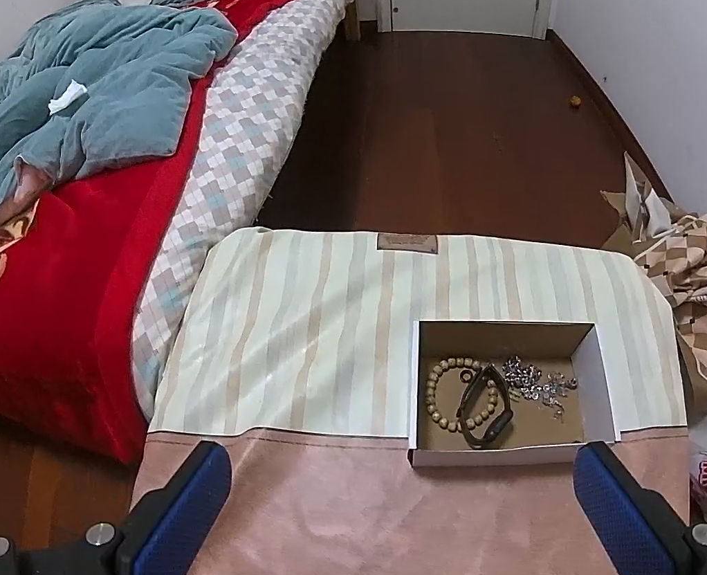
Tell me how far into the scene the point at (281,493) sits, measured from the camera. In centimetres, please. It's 36.4 cm away.
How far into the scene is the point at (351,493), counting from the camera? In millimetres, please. It's roughly 361 mm from the lens.
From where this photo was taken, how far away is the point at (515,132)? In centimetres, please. Close to 140.2 cm.
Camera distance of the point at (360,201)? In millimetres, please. It's about 1233 mm away.
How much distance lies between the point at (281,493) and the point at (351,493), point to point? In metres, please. Around 0.067 m.
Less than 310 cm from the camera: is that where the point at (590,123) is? yep
